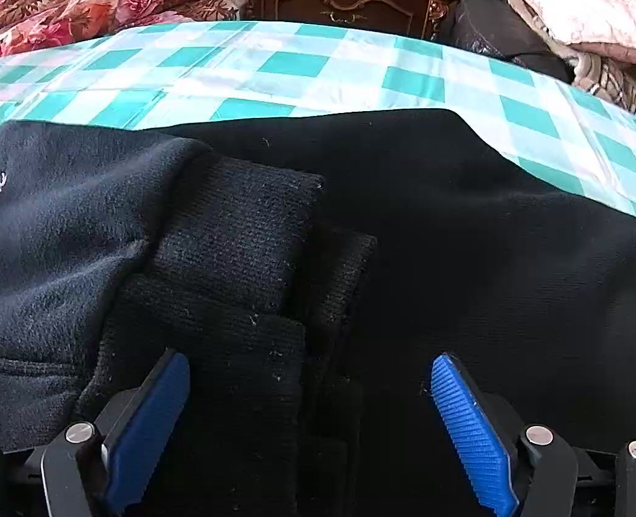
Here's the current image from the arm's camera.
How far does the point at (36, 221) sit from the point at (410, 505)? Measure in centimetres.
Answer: 19.4 cm.
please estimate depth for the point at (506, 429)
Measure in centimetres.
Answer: 7.2 cm.
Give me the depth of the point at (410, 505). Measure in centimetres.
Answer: 11.0 cm.
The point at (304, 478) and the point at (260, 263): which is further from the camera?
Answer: The point at (260, 263).
